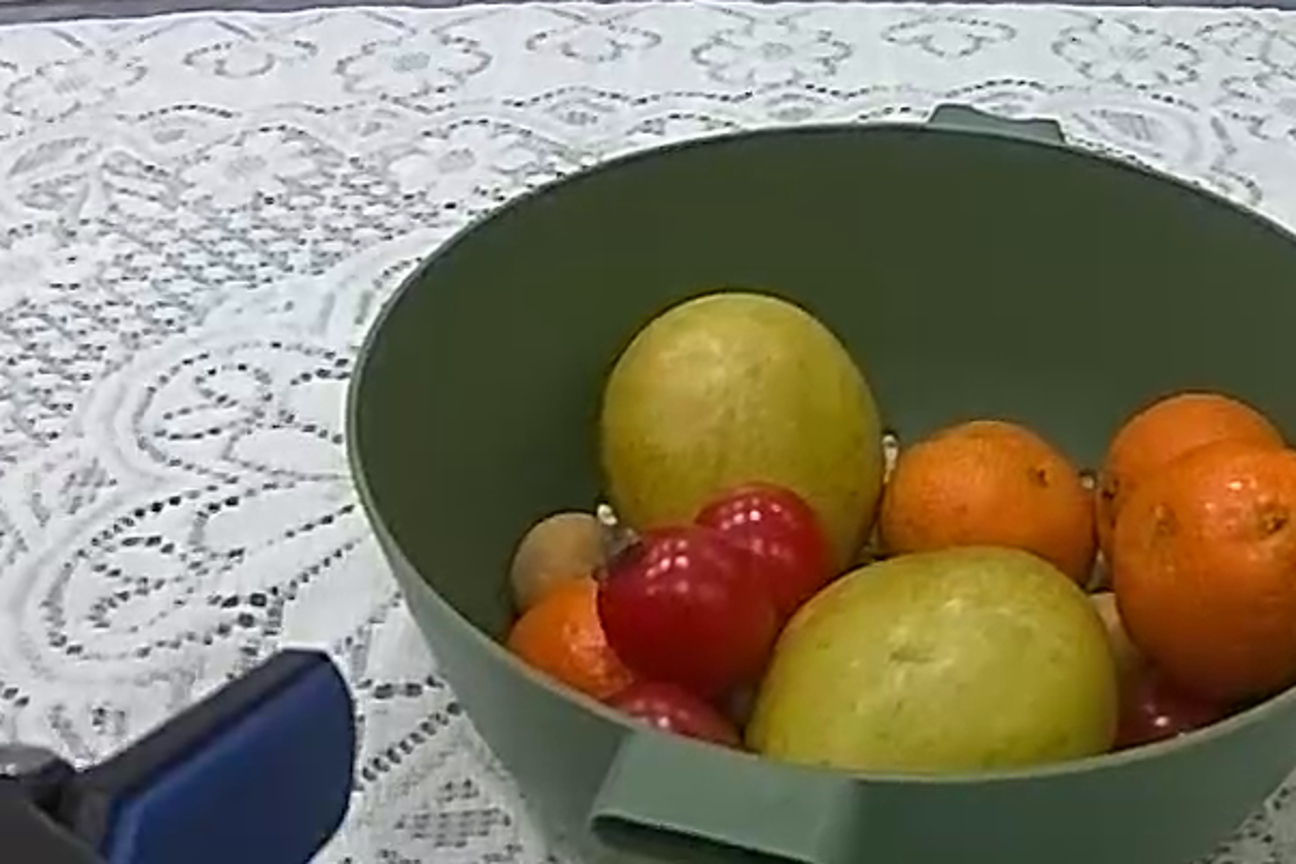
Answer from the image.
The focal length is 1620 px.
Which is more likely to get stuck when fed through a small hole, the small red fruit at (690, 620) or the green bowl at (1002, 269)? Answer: the green bowl
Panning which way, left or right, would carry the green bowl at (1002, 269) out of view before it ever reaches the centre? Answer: left
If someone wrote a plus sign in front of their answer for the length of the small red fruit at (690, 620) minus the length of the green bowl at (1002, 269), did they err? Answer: yes
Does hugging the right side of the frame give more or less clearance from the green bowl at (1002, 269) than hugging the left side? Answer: less
